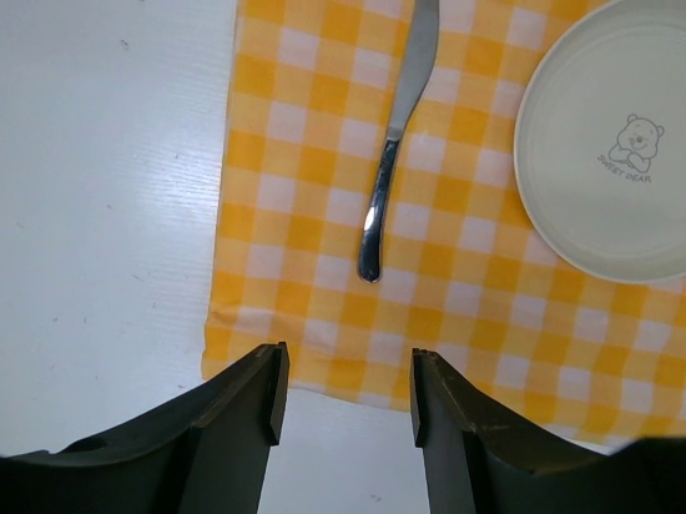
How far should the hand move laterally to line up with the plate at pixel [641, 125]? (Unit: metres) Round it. 0.21 metres right
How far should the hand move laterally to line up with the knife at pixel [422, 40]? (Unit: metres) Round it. 0.04 metres right
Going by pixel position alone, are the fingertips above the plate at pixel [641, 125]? no
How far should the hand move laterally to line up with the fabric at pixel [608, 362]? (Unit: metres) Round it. 0.20 metres right
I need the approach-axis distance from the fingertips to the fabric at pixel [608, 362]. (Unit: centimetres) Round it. 13 centimetres
